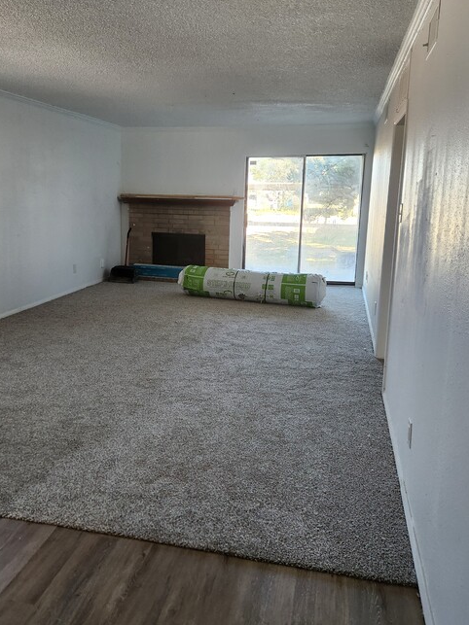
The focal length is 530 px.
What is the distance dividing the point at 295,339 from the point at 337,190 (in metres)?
3.58

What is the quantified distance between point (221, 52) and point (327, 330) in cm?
284

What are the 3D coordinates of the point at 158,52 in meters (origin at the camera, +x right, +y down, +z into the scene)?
(-0.53, -1.80, 3.58)

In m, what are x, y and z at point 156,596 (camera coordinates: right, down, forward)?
(-0.27, 0.98, 1.84)

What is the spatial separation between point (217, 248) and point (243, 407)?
5034mm

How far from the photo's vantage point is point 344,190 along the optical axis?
25.5 ft

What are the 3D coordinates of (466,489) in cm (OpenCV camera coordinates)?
(59, 45, 140)

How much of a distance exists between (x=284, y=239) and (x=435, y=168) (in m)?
5.94

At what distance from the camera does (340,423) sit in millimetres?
3245

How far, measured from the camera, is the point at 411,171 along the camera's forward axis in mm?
3022

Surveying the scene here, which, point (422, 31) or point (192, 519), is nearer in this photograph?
point (192, 519)

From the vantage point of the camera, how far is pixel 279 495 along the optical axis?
2457mm

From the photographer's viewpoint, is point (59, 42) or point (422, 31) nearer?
point (422, 31)

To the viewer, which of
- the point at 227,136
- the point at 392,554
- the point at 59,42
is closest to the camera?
the point at 392,554

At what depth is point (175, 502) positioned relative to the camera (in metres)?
2.36

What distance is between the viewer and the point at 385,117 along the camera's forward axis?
548 centimetres

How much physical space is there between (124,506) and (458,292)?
5.33 ft

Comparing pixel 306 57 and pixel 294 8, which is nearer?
pixel 294 8

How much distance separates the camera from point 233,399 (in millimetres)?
3545

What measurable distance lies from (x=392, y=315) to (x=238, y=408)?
113cm

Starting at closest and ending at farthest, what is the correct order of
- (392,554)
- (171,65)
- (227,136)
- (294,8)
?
1. (392,554)
2. (294,8)
3. (171,65)
4. (227,136)

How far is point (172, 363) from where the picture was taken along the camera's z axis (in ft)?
13.9

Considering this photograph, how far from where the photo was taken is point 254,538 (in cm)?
214
